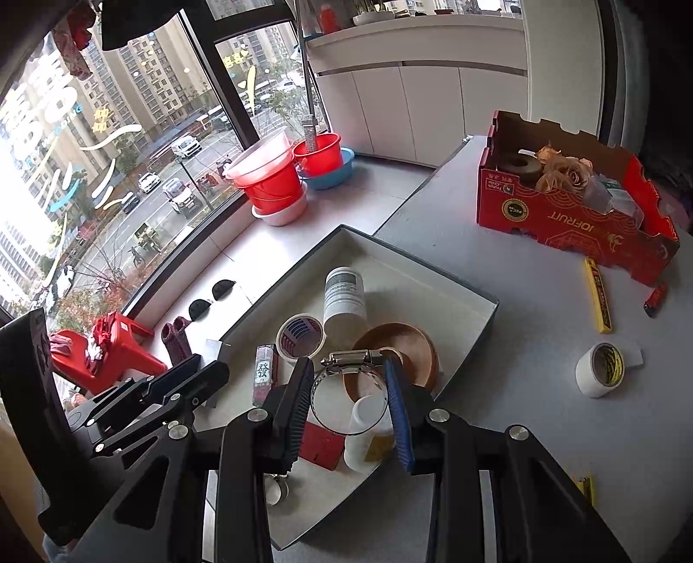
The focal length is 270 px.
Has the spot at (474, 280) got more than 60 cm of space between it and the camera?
No
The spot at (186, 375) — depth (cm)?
Depth: 16.4 cm.
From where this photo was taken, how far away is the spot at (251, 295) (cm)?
The spot at (251, 295) sits about 112.3 cm away.
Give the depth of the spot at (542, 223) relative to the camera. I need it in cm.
Looks like 24.6 cm.
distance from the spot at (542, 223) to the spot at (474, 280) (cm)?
approx 11.7 cm
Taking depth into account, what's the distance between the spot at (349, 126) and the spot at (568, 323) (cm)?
Around 156.1 cm.
